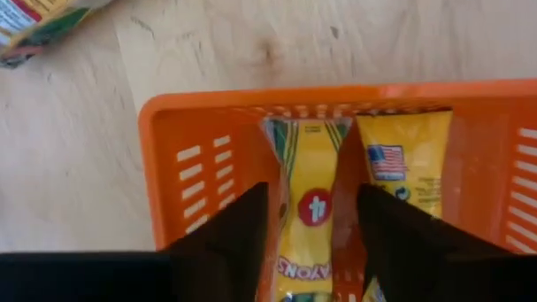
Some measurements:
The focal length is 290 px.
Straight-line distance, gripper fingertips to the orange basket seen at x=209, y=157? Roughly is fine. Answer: about 43 mm
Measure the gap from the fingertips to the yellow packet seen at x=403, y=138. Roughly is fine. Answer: about 39 mm
